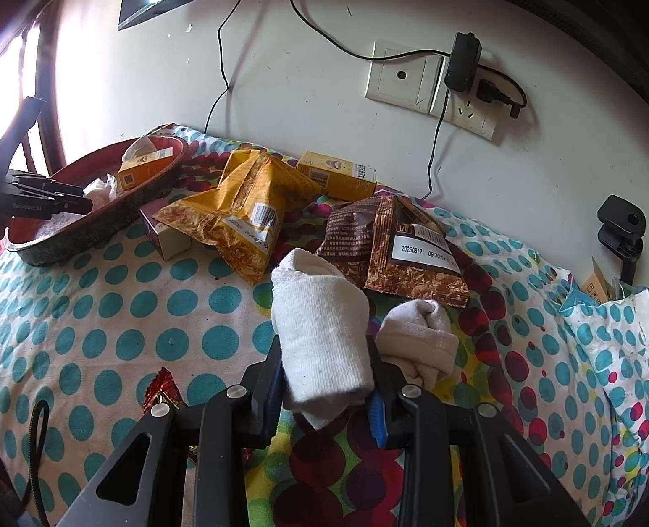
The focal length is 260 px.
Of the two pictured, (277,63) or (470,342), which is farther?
(277,63)

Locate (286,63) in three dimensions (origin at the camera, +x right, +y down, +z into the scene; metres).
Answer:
(-0.046, -0.250, 0.244)

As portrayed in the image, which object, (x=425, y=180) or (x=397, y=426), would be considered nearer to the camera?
(x=397, y=426)

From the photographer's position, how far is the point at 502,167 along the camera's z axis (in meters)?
0.21

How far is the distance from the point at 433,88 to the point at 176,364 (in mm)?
308

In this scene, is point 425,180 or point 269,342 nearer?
point 269,342

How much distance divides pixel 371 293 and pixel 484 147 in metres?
0.21

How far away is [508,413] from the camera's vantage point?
99mm

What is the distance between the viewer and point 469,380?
0.391ft

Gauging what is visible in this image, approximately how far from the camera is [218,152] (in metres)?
0.29

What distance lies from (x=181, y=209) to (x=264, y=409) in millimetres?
151

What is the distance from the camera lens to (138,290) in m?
0.14

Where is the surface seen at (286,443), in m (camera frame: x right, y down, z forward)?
(-0.016, 0.076, 0.089)

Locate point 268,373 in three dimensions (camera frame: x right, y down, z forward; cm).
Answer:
(-2.0, 3.9, 8.3)

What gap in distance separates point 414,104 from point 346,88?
0.08m

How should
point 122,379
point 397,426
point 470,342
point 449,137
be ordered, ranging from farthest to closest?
1. point 449,137
2. point 470,342
3. point 122,379
4. point 397,426

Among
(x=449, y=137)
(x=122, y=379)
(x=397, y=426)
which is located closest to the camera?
(x=397, y=426)

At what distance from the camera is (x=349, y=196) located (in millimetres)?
225

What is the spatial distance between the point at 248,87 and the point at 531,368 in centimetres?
43.0

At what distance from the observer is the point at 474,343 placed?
137 millimetres

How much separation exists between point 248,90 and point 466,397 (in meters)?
0.40

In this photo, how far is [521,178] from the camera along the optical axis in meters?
0.21

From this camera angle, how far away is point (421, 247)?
0.13 meters
